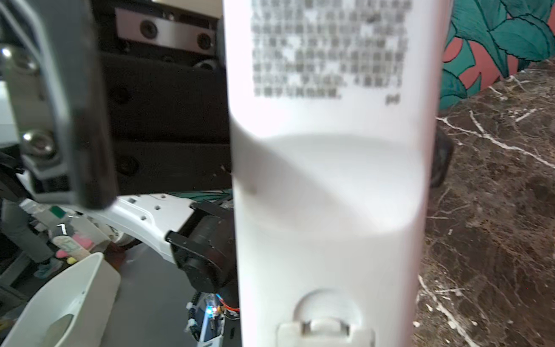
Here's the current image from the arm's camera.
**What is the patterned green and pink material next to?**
It is next to the dark, veined stone-like surface.

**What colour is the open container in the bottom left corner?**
The container is white.

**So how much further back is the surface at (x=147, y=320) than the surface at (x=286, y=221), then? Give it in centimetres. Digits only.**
44.4

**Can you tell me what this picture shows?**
A close-up of a white plastic device, seemingly a remote control seen from behind, fills the middle of the view, with dark robot parts, a veined stone-like surface and a cluttered room around it.

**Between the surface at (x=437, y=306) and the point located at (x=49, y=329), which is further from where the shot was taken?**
point located at (x=49, y=329)

